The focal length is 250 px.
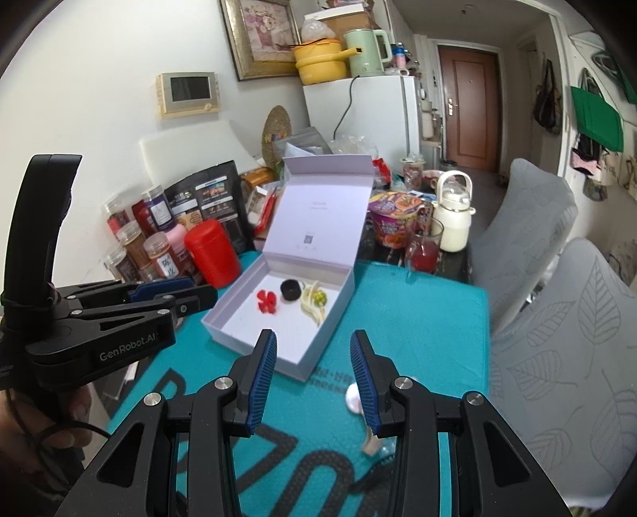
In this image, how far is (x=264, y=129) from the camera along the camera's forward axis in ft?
2.210

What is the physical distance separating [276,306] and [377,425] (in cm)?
45.3

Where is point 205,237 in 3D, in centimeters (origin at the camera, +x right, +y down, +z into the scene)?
(-24.4, -7.7, 51.3)

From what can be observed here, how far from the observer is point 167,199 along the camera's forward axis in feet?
1.802

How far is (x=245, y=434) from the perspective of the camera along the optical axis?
0.065 metres

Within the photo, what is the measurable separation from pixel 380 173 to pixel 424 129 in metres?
1.001

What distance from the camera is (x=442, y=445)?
0.239 meters

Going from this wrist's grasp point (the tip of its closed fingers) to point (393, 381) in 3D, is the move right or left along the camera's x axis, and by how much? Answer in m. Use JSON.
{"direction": "right", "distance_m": 0.028}

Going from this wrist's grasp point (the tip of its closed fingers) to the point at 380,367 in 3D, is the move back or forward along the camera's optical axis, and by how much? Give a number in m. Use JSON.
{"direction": "back", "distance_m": 0.041}

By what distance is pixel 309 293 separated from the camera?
0.503 m

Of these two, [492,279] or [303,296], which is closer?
[303,296]

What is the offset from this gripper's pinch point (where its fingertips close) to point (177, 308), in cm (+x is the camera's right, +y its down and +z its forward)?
(-8.8, -1.3, 0.9)

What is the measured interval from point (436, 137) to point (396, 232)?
153.5 centimetres

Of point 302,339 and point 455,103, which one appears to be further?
point 455,103

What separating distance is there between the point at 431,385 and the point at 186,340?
1.598 feet

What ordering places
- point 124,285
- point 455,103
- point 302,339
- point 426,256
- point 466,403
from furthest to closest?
point 455,103, point 426,256, point 302,339, point 124,285, point 466,403

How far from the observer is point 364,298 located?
0.482 metres

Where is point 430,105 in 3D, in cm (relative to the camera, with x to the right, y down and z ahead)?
(84.4, -120.4, 132.5)

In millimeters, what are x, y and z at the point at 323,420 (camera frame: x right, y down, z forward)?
(15, 218, 313)

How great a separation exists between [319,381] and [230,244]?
394mm

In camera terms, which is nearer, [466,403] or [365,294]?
[466,403]

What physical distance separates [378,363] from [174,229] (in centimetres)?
60.3

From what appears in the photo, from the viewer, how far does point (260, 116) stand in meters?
0.833

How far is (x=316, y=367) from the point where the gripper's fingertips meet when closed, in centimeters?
28.4

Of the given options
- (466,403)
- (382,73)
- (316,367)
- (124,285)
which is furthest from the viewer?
(382,73)

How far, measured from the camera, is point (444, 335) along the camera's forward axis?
1.229ft

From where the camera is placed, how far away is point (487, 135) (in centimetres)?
255.3
